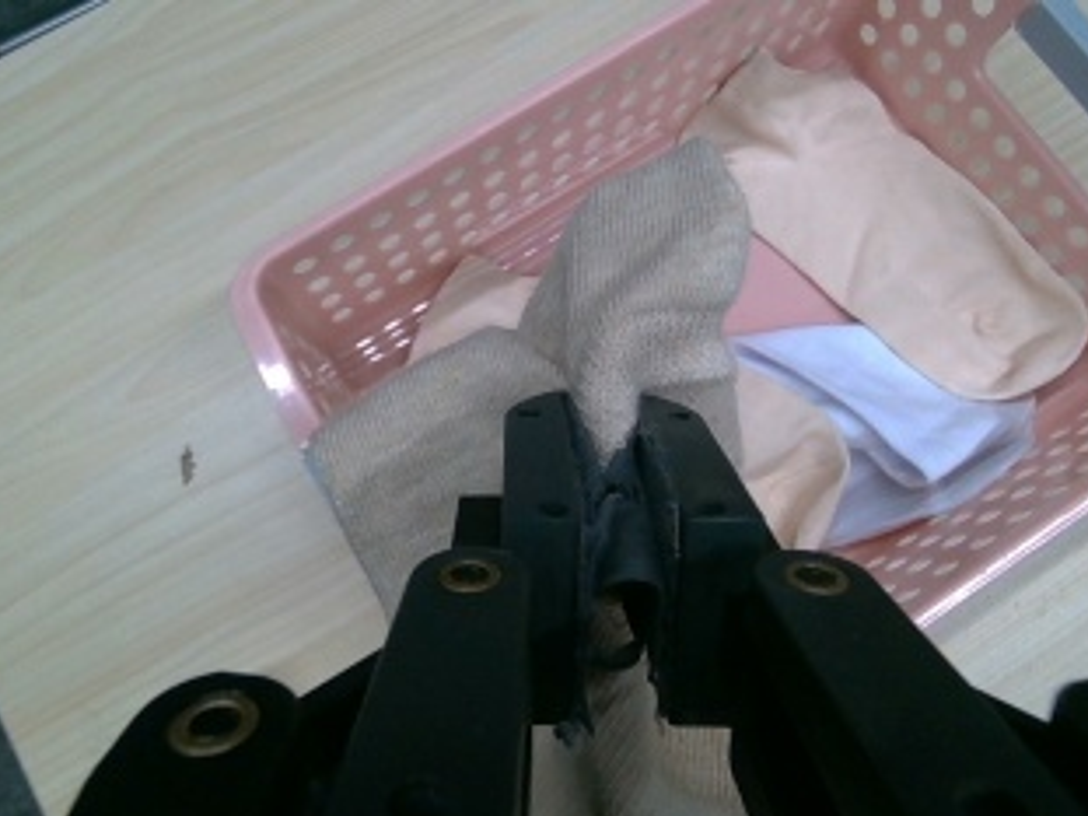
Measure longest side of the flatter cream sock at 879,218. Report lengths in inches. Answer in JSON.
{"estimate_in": 7.0}
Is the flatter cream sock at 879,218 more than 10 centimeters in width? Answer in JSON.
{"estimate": false}
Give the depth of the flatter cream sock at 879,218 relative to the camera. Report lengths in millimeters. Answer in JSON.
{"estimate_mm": 327}
